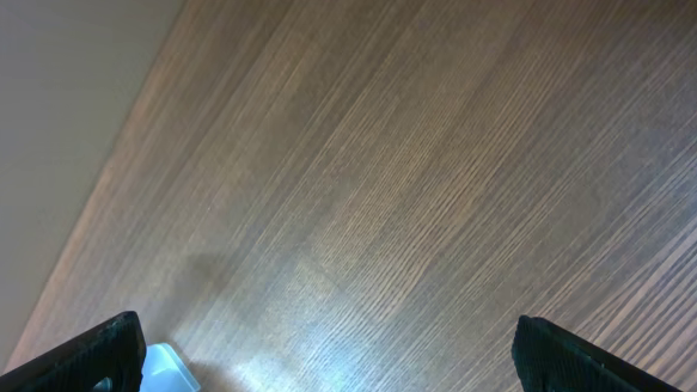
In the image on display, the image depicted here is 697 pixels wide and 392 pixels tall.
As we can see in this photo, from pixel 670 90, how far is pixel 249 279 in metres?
0.376

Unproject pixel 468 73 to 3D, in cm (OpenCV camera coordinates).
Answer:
(9.8, -10.0, 31.8)

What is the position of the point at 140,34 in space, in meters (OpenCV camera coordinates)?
(-0.232, -0.181, 0.421)

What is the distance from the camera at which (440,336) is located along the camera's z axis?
1.044 feet

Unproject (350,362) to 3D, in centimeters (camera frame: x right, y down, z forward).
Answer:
(0.2, 14.8, 34.6)

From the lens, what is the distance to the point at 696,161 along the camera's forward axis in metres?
0.262

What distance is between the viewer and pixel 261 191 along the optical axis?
38.7 cm

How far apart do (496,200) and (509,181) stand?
0.018 metres

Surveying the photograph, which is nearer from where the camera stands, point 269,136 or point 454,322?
point 454,322

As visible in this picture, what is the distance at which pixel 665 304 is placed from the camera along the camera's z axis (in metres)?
0.266

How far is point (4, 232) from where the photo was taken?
430 millimetres

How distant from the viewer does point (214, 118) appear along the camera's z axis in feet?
1.353

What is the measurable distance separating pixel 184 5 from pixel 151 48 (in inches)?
2.48

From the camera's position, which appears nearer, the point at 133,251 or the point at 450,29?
the point at 450,29

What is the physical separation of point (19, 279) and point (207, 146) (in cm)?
31.7

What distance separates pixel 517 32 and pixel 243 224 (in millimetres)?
300

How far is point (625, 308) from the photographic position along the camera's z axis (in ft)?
0.896

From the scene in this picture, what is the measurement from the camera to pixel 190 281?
1.363ft

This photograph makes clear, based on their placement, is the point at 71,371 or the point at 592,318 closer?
the point at 71,371

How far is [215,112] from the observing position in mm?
412

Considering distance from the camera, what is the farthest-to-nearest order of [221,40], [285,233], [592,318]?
1. [221,40]
2. [285,233]
3. [592,318]

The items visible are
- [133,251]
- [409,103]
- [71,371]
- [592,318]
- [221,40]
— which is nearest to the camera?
[71,371]
